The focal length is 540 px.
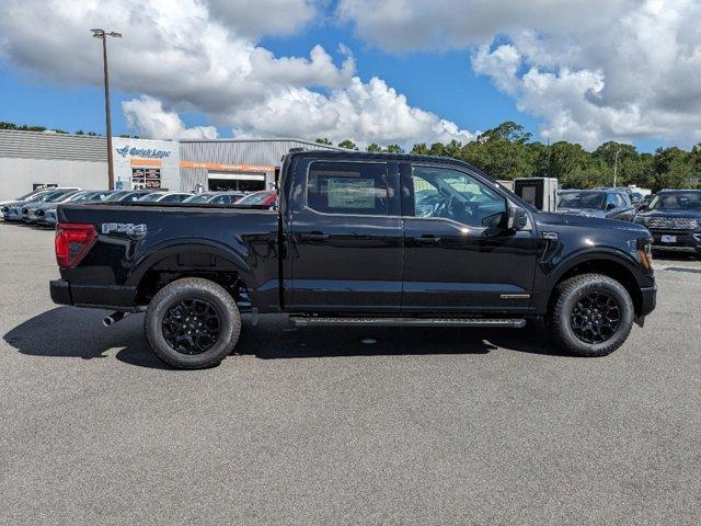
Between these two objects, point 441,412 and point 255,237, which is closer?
point 441,412

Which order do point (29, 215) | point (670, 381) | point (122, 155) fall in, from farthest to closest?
point (122, 155) > point (29, 215) > point (670, 381)

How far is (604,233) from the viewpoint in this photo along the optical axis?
16.8 feet

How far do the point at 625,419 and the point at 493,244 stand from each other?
180 cm

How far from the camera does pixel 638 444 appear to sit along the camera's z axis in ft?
11.4

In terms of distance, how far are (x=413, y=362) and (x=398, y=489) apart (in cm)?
218

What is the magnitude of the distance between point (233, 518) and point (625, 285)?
4.47 meters

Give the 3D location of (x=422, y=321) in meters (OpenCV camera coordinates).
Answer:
(0.65, 0.53, 4.87)

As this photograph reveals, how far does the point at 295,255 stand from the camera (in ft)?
15.7

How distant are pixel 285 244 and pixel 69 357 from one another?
2388 mm

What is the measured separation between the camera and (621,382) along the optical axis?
15.0ft

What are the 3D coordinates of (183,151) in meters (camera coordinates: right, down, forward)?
(-15.26, -10.16, 49.31)

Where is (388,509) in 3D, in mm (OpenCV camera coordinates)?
(193, 1258, 2760)

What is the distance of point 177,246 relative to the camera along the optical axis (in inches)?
185

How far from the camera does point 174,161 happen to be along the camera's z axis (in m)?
45.3

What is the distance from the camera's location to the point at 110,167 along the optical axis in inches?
1089

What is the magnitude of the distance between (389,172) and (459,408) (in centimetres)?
218

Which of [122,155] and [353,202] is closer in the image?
[353,202]

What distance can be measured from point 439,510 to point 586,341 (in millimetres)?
3155

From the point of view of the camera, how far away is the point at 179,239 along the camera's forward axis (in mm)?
4680

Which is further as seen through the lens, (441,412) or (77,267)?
(77,267)

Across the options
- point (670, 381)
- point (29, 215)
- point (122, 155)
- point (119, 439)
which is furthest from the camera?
point (122, 155)

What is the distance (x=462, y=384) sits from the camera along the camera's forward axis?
177 inches
